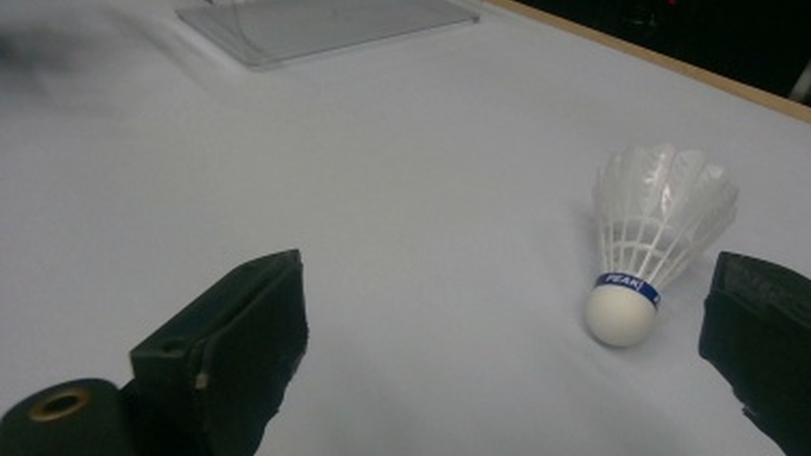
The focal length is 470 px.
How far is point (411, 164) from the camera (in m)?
0.272
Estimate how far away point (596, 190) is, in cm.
21.5
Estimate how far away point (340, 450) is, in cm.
14.8
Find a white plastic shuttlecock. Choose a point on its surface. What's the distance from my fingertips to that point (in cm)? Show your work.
Where the fingertips would meet: at (492, 276), depth ~ 11.2 cm
White plastic shuttlecock: at (665, 194), depth ~ 18.7 cm
Ahead = object depth - fingertip depth = 18.7 - 11.2 = 7.5 cm
Right of the fingertips ~ 7.5 cm
Down from the fingertips ~ -2.8 cm
Total distance = sqrt(ahead**2 + right**2 + down**2) = sqrt(7.5**2 + 7.5**2 + (-2.8)**2) = 11.0 cm
